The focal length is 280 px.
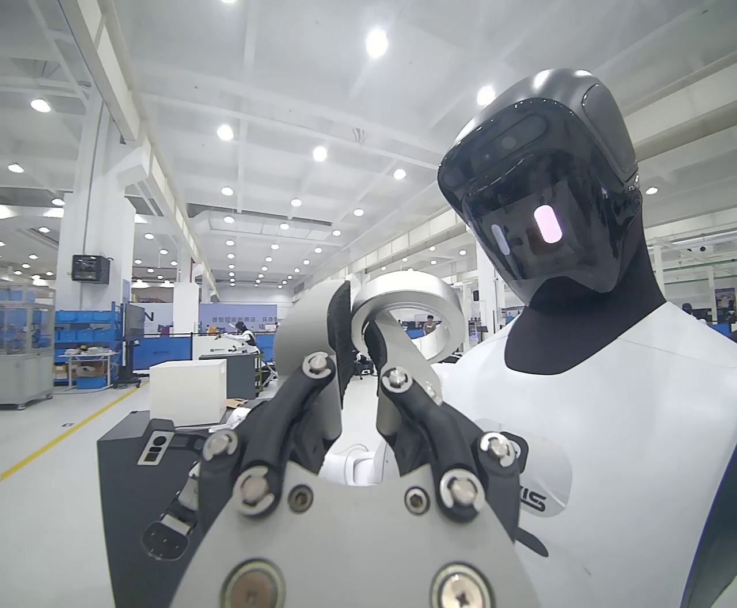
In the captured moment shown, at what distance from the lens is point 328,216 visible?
24.674 ft

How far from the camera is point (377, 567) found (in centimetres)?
5.0

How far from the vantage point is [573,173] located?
22.5cm

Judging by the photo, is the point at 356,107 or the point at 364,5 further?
the point at 356,107

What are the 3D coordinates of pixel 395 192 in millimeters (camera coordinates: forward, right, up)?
(6563, 868, 2764)

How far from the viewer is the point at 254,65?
136.33 inches

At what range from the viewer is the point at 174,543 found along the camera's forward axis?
345 mm

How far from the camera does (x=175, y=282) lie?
764.1cm

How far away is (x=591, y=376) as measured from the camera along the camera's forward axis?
0.742 ft

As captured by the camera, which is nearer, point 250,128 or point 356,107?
point 356,107

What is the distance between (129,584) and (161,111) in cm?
567.8

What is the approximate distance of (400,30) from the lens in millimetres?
3085

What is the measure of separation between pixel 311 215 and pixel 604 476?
7.857m

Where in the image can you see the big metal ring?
(414,287)

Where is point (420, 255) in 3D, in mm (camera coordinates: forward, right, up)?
(7929, 1756, 1498)

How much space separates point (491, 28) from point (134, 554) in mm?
5281

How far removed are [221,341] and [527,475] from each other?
18.325 ft

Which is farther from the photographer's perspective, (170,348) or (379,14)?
(170,348)
